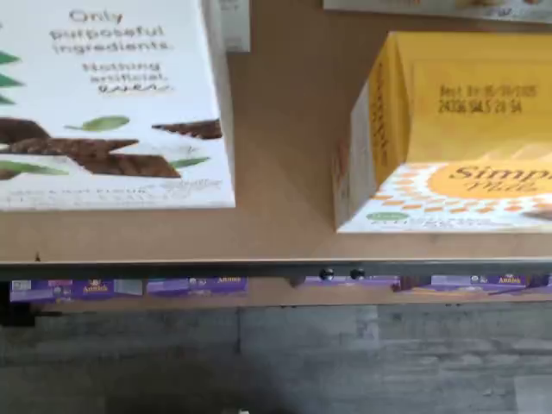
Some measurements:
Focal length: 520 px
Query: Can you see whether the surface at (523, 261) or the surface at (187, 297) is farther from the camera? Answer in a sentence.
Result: From the camera's viewpoint, the farther of the surface at (523, 261) and the surface at (187, 297) is the surface at (187, 297).
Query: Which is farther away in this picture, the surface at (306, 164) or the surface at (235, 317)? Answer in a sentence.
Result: Given the surface at (306, 164) and the surface at (235, 317), the farther one from the lens is the surface at (235, 317).
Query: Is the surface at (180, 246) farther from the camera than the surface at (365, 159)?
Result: Yes
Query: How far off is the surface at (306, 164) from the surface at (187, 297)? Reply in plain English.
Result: Straight-line distance, the surface at (187, 297) to the surface at (306, 164): 599 mm.
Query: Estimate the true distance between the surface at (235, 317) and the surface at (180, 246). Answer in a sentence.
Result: The straight-line distance between the surface at (235, 317) and the surface at (180, 246) is 740 mm.
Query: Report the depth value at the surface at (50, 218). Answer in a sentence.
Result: The surface at (50, 218) sits 285 mm from the camera.
